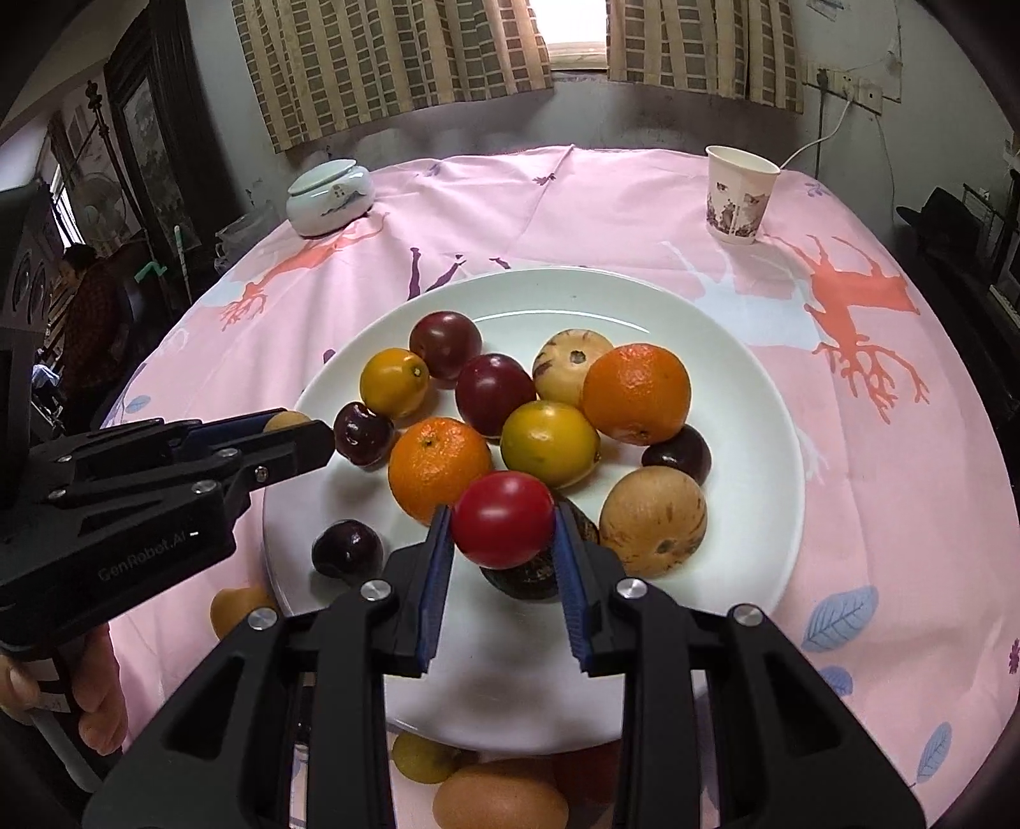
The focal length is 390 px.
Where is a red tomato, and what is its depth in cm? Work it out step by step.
Pixel: (504, 516)
Edge pixels: (451, 520), (554, 520)
Span in the image = 554 - 451 = 103 px
Real span ≈ 3.0 cm
Distance from the camera = focal length × real span / span in the image = 390 × 3.0 / 103 = 11.4 cm
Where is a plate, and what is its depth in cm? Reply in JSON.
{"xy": [504, 686], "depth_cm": 12.1}
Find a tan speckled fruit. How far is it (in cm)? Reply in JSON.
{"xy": [653, 519], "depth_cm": 12.3}
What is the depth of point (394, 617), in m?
0.071
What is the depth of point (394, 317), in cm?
23.6
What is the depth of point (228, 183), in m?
1.085
